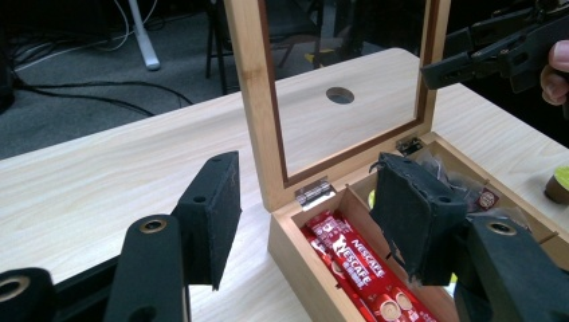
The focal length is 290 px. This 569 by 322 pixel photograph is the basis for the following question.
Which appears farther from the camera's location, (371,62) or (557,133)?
(557,133)

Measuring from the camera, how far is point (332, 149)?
0.277 m

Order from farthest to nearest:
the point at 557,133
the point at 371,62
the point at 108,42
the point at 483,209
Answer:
the point at 108,42 → the point at 557,133 → the point at 483,209 → the point at 371,62

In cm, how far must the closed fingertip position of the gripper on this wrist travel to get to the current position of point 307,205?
15.7

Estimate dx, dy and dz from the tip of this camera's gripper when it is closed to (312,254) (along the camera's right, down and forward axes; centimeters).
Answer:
(1.2, 6.7, 11.9)

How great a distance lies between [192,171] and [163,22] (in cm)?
199.4

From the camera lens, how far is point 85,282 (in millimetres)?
61

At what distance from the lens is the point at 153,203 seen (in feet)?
1.098

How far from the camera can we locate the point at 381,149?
0.311 meters

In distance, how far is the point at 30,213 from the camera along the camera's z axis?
12.28 inches

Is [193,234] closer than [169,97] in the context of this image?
Yes

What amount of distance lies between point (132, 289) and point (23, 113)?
1.677 meters

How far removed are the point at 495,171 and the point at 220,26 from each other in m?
1.030

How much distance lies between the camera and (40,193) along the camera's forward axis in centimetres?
32.9

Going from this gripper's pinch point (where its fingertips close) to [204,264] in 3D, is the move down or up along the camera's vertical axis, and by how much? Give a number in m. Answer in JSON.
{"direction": "down", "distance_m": 0.020}

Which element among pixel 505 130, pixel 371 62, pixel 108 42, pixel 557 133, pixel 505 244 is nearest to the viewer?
pixel 505 244

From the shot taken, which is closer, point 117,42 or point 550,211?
point 550,211

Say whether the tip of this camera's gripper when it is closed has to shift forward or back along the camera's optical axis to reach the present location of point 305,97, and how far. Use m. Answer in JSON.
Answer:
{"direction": "forward", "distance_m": 0.122}

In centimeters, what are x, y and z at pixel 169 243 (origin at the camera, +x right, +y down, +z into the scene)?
(-2.4, 1.8, 6.2)

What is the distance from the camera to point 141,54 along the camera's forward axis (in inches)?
65.65

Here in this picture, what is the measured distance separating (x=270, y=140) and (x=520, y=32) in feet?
0.703

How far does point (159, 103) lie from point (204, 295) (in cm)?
131.2

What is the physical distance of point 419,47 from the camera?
29.6 cm

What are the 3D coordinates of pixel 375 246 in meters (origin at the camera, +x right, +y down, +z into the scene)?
(0.085, 0.080, 0.273)

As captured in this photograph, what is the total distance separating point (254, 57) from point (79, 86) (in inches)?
63.52

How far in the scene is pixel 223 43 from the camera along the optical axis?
109.0 cm

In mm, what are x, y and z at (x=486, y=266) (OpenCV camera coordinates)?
(41, 21, 58)
